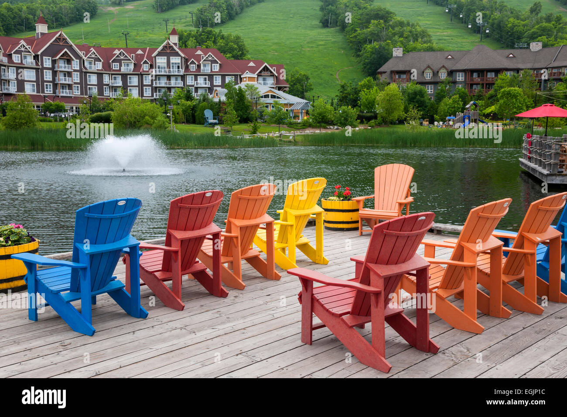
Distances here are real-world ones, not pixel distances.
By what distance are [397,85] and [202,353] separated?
248 ft

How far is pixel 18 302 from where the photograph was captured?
5301mm

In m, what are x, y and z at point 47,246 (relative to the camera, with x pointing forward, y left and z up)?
(11.24, 4.91, -0.79)

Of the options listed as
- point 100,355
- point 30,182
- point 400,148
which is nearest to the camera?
point 100,355

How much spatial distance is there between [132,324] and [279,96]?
216ft

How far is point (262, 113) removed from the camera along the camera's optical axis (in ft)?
207

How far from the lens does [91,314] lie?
15.1ft

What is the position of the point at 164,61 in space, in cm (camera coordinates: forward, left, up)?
(7606, 1675, 2075)

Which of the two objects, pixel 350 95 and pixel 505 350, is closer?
pixel 505 350

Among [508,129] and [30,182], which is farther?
[508,129]

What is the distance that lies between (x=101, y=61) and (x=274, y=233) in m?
76.0

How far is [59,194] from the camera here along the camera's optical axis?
18484 mm

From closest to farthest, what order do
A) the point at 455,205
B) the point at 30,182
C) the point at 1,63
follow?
the point at 455,205
the point at 30,182
the point at 1,63

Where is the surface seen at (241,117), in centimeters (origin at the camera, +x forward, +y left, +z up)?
(6044, 466, 1014)

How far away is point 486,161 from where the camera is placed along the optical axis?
30.2m

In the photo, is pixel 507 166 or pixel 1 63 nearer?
pixel 507 166

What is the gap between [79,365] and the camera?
3.90 m

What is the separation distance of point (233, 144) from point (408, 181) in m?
30.7

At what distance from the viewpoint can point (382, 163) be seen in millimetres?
28094

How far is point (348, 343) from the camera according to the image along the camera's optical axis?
4.03 metres

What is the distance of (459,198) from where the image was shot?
1844cm

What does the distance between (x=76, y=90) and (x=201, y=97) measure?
2139 cm

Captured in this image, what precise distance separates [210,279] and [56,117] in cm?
5949
